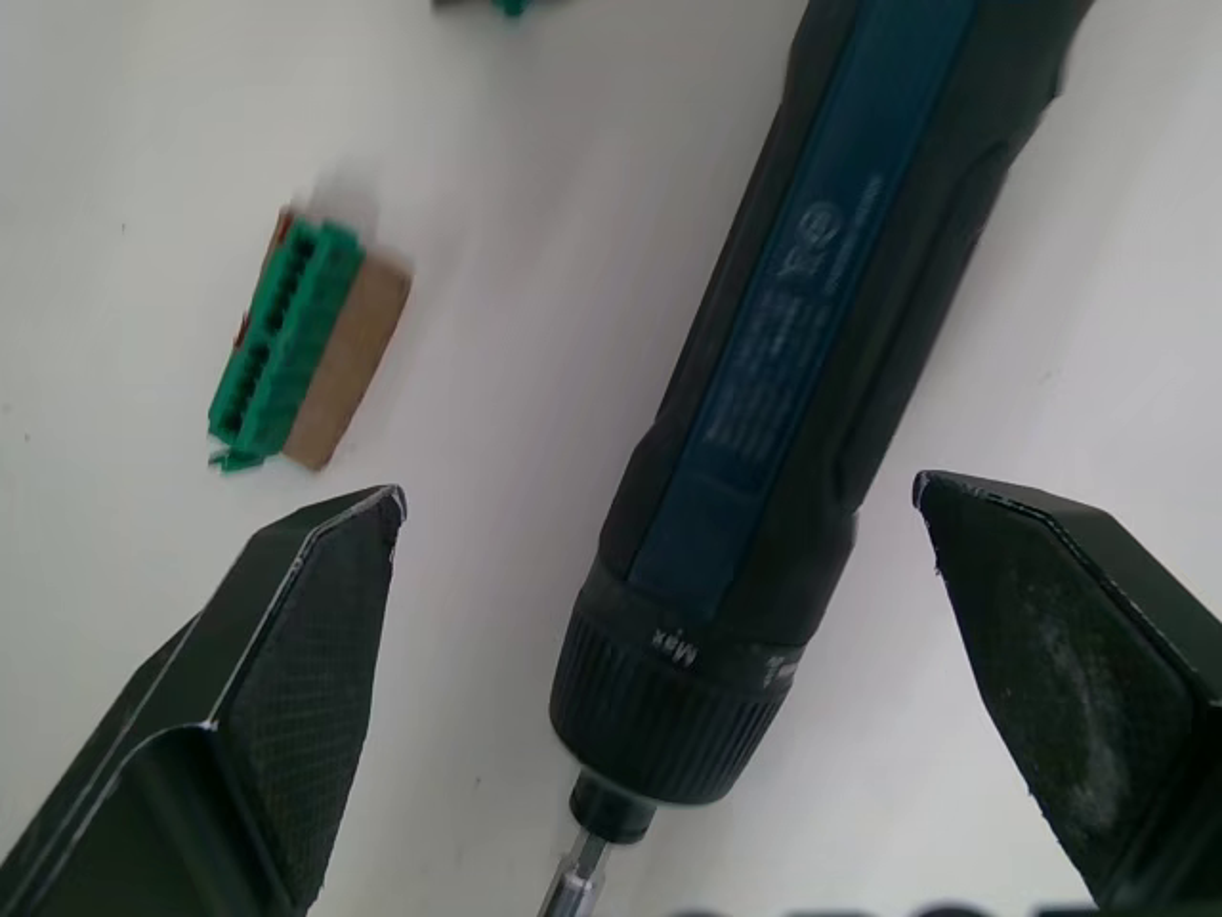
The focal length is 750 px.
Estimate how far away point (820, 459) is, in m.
0.108
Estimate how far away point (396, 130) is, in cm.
14.5
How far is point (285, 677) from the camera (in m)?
0.066
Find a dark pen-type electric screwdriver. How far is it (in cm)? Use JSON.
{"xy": [913, 100], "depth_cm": 10.3}
